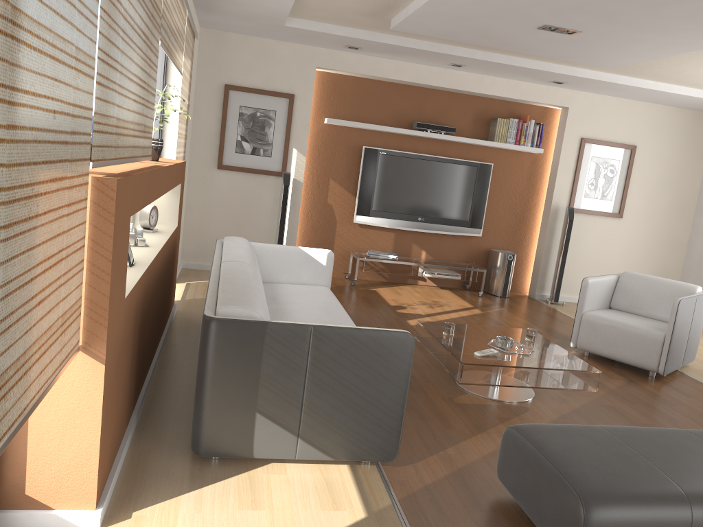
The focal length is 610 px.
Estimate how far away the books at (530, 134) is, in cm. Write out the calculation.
Endpoints: (532, 119), (527, 146)
Physical span ≈ 32.7 cm
Span in pixels = √((532 - 527)² + (146 - 119)²) = 27 px
Distance = focal length × physical span / span in pixels = 610 × 32.7 / 27 = 738.8 cm
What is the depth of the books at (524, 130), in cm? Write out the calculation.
Endpoints: (528, 115), (521, 145)
Physical span ≈ 36.4 cm
Span in pixels = √((528 - 521)² + (145 - 115)²) = 31 px
Distance = focal length × physical span / span in pixels = 610 × 36.4 / 31 = 716.3 cm
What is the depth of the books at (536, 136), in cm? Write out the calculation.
Endpoints: (537, 123), (534, 147)
Physical span ≈ 28.6 cm
Span in pixels = √((537 - 534)² + (147 - 123)²) = 24 px
Distance = focal length × physical span / span in pixels = 610 × 28.6 / 24 = 726.9 cm
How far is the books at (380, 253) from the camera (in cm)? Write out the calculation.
Endpoints: (367, 252), (397, 256)
Physical span ≈ 35.0 cm
Span in pixels = √((397 - 367)² + (256 - 252)²) = 30 px
Distance = focal length × physical span / span in pixels = 610 × 35.0 / 30 = 711.7 cm
